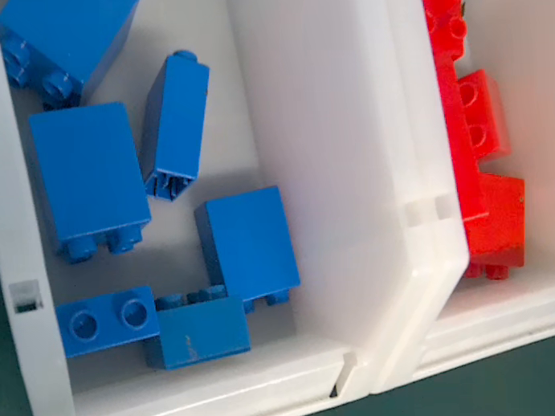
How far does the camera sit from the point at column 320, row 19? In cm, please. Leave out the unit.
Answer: 18.7
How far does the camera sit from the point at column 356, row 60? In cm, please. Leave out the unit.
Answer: 17.5
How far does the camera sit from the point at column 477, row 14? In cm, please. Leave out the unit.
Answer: 28.7
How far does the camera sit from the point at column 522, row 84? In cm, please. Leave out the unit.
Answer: 27.0
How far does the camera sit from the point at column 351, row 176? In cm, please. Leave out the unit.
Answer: 18.4
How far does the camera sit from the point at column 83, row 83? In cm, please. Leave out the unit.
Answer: 17.9
